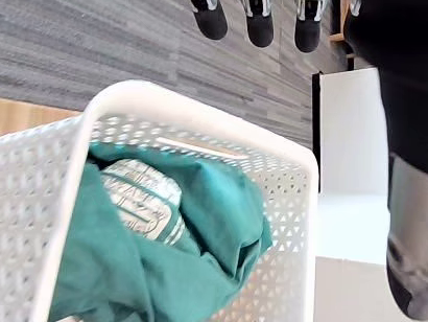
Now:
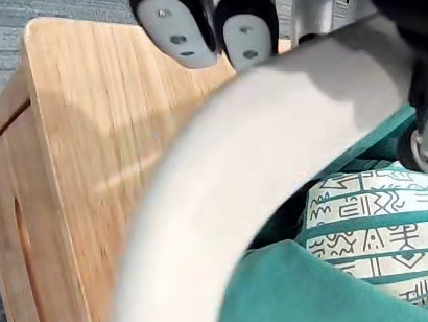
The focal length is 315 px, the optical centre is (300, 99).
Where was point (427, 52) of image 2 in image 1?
on the gripper
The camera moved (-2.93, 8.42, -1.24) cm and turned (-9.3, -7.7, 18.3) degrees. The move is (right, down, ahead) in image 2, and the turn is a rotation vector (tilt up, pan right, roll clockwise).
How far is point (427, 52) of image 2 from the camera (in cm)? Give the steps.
Match in image 1: it moves with the camera, so can't triangulate
Depth ≈ 6.2 cm
